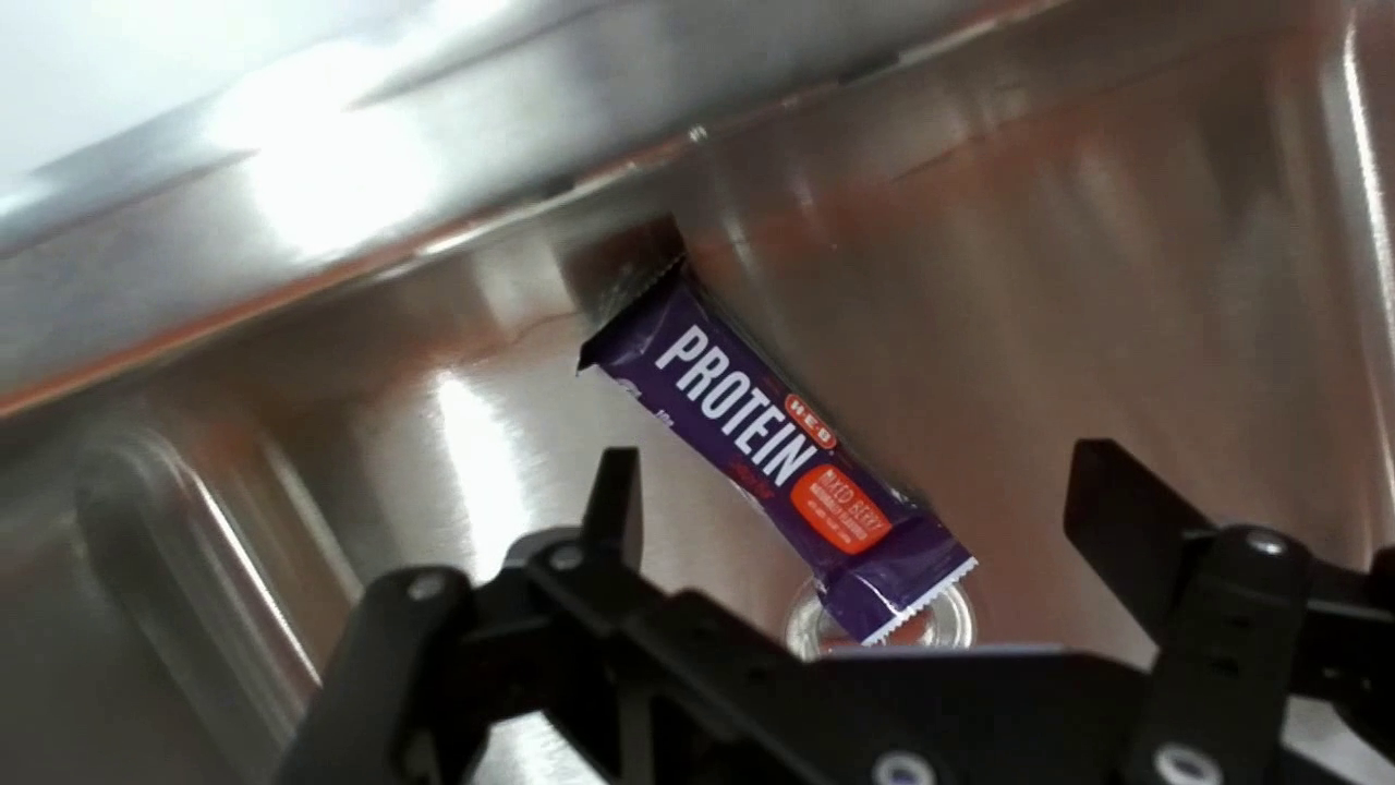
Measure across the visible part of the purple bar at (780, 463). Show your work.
True size ~ 13.7 cm
Edge pixels: (625, 308), (923, 605)
Size in the image = sqrt((923 - 625)**2 + (605 - 308)**2) = 421 px
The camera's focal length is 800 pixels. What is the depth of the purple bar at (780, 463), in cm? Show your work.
Distance from the camera = focal length * true size / size in the image = 800 * 13.7 / 421 = 26.0 cm
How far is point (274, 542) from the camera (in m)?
0.254
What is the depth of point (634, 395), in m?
0.243
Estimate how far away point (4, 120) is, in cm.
16.7
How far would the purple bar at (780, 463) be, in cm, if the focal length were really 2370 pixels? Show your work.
Distance from the camera = focal length * true size / size in the image = 2370 * 13.7 / 421 = 77.1 cm
